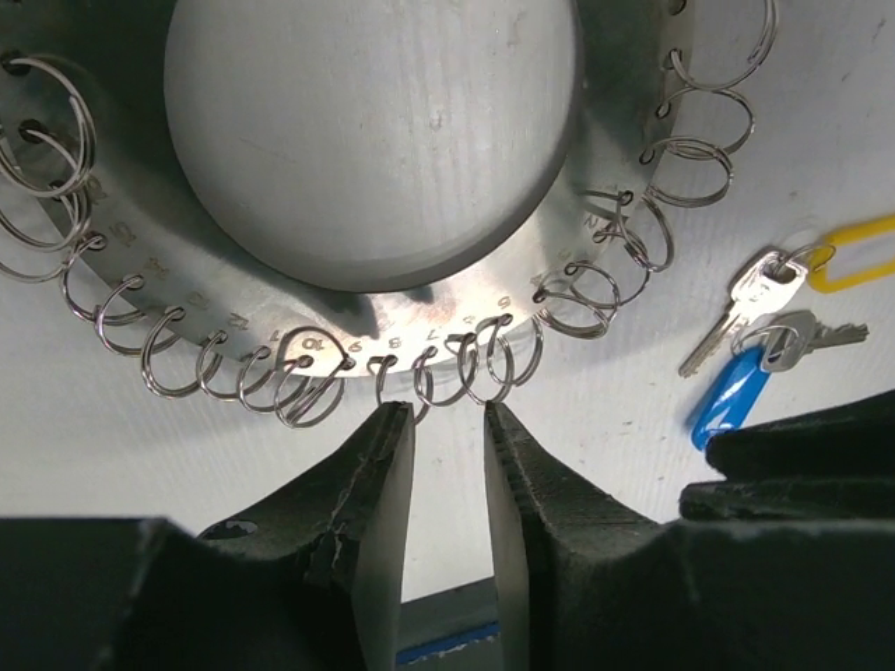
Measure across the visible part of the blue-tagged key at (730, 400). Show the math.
True size ≈ 4.7 cm
Edges: (698, 449), (764, 350)
Size in the image = √((764 − 698)² + (449 − 350)²) = 119 px
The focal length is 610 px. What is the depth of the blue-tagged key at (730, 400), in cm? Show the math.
Depth = focal length × true size ÷ size in the image = 610 × 4.7 ÷ 119 = 24.1 cm
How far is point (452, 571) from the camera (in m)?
0.264
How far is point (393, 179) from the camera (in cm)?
13.9
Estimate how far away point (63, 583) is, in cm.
3.2
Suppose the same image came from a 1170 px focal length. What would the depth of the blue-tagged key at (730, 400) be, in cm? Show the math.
Depth = focal length × true size ÷ size in the image = 1170 × 4.7 ÷ 119 = 46.2 cm
